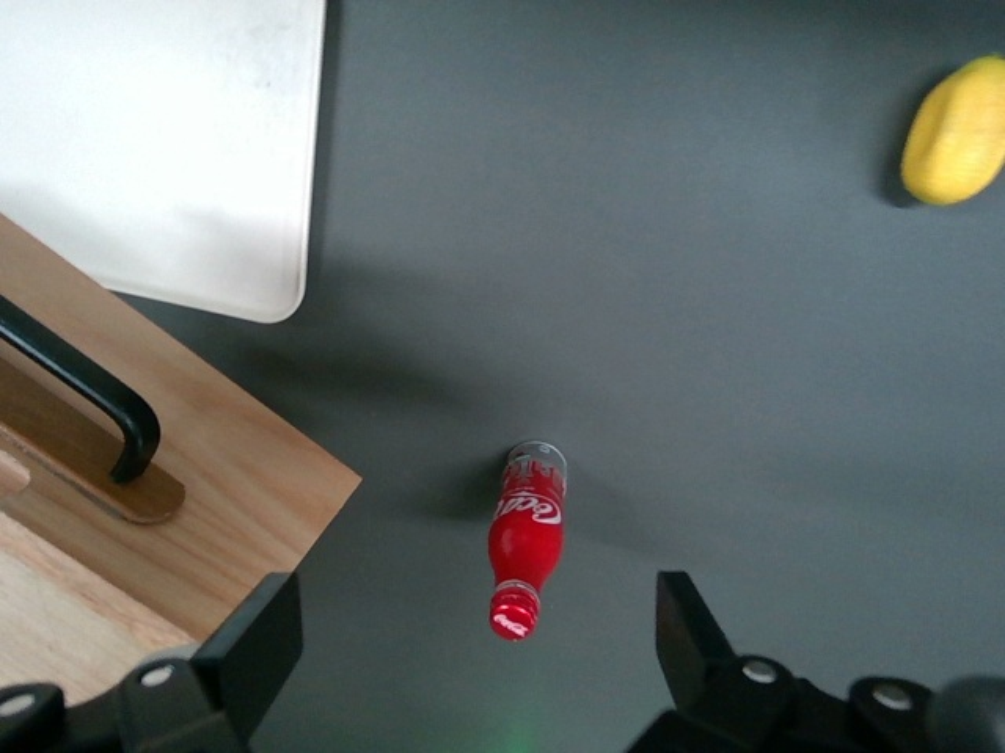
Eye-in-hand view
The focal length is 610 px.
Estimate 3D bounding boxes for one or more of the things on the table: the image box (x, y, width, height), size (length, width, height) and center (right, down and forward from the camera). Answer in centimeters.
1. red coca-cola bottle: [488, 441, 79, 199], [4.8, 3.6, 18.9], [1.8, 10.1, 43.2] cm

